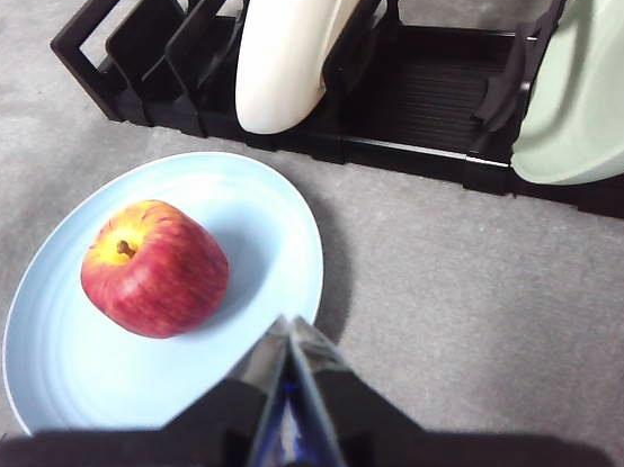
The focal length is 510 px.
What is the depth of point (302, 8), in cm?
21.2
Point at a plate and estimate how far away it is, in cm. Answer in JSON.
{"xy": [257, 213], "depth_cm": 32.5}
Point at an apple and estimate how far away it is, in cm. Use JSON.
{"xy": [156, 268], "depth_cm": 24.8}
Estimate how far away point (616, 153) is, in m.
0.178
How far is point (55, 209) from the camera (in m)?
0.395
